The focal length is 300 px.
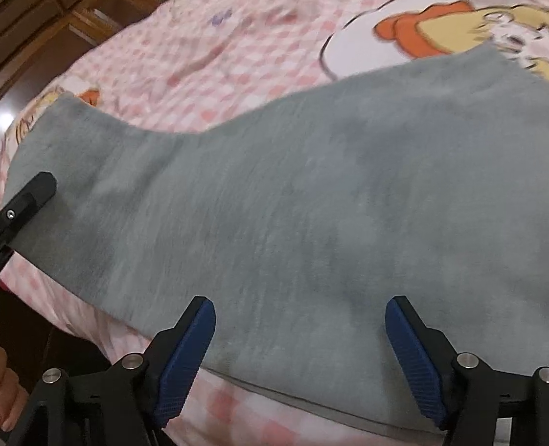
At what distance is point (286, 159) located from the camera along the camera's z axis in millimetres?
178

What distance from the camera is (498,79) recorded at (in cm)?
12.3

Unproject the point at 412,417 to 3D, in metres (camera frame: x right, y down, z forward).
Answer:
(0.057, 0.084, 0.099)

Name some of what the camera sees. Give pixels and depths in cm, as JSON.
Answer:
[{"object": "grey pants", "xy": [350, 207], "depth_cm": 14.8}]

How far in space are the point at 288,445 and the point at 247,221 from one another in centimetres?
12.5

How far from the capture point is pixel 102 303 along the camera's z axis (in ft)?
0.66

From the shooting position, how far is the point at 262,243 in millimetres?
166

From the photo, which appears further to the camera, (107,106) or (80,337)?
(107,106)

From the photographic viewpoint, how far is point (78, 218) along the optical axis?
19.2 centimetres

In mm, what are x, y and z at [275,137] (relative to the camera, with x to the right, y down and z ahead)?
(0, -55, 189)

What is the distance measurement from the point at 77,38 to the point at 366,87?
1050 mm

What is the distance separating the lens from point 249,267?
165 mm

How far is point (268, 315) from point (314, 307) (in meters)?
0.03

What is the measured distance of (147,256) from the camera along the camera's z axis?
0.669 ft

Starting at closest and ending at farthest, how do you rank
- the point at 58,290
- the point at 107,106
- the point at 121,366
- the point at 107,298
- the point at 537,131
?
the point at 121,366 → the point at 537,131 → the point at 107,298 → the point at 58,290 → the point at 107,106

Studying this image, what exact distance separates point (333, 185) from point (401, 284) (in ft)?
0.21

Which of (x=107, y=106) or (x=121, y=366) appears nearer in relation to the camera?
(x=121, y=366)

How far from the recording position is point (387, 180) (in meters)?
0.14
